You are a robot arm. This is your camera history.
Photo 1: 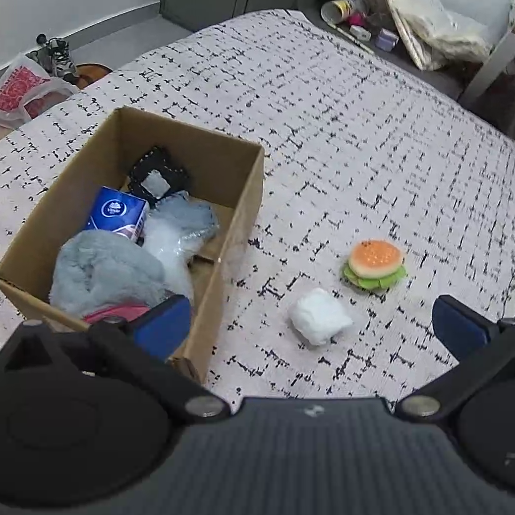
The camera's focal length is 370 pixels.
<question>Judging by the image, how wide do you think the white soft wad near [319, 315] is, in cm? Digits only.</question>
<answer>4.4</answer>
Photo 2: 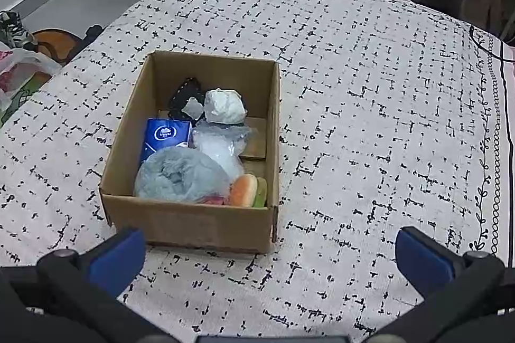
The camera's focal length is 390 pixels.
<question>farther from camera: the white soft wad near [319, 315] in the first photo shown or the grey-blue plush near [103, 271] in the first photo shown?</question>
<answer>white soft wad</answer>
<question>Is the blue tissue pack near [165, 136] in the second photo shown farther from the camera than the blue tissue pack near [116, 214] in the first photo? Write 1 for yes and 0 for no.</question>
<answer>1</answer>
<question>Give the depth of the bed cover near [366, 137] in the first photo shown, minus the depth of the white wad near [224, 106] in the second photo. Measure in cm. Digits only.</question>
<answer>7.7</answer>
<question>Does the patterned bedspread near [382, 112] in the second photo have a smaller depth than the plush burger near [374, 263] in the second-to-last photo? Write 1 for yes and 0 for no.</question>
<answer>0</answer>
